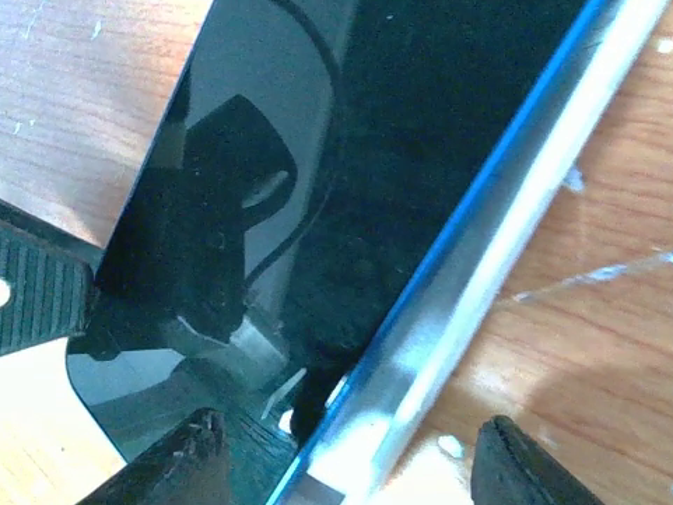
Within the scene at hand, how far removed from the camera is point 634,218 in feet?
0.29

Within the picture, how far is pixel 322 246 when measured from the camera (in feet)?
0.33

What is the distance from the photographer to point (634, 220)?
8.8 centimetres

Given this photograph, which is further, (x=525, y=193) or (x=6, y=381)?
(x=6, y=381)

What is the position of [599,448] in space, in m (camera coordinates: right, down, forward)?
(0.045, 0.033, 0.091)

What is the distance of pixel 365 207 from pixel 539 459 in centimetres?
4.7

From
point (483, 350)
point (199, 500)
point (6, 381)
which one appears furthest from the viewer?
point (6, 381)

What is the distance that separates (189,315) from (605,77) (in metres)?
0.09

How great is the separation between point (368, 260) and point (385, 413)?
30 millimetres

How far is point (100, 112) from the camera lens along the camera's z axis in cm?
17.1

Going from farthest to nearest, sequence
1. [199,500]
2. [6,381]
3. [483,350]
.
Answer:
[6,381], [483,350], [199,500]

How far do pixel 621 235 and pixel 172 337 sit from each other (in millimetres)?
92

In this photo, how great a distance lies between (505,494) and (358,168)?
56mm

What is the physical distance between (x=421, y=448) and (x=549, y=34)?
79 millimetres

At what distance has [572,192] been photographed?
0.306 ft

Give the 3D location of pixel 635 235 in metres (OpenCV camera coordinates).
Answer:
(0.049, -0.003, 0.088)

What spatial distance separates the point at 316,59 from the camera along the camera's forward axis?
10.1 centimetres

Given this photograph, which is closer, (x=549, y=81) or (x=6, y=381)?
(x=549, y=81)

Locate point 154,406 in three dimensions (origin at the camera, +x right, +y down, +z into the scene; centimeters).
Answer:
(-4.1, 3.5, 12.5)

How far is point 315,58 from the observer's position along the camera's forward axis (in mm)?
101

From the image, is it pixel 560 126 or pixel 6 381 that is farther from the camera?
pixel 6 381

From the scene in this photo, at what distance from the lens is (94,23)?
0.17 m

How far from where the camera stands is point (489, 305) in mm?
99
